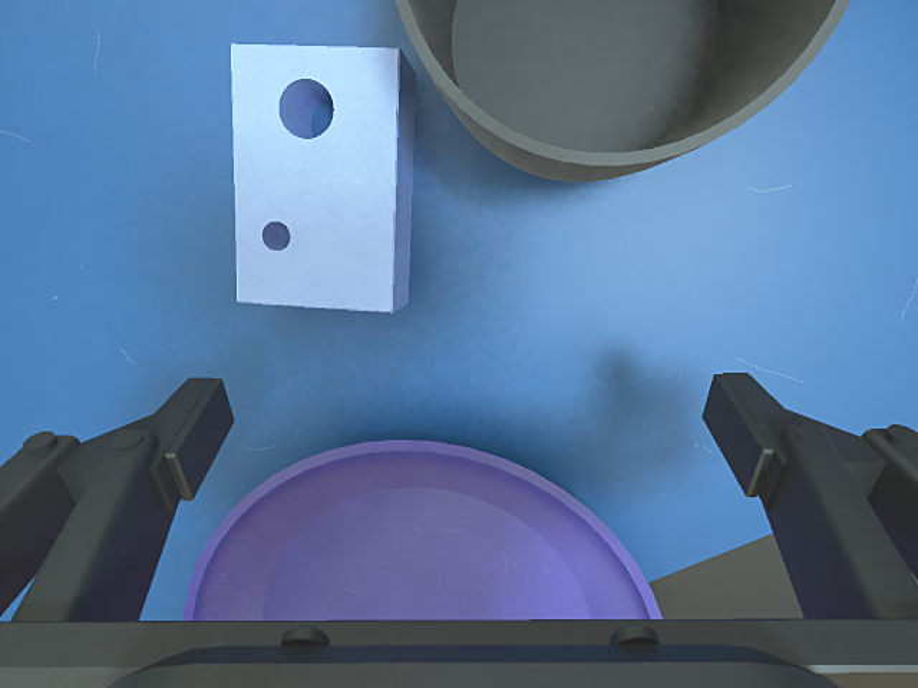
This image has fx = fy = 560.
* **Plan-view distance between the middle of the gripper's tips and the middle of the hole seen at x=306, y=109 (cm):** 8.2
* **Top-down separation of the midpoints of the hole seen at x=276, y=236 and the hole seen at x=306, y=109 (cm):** 3.5
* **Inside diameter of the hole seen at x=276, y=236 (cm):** 0.8
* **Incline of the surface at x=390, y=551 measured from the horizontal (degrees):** 0
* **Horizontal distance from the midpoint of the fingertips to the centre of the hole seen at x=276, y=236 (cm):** 6.6
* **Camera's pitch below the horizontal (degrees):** 78
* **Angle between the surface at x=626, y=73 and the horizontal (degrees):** 0
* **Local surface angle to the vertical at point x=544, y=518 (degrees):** 63
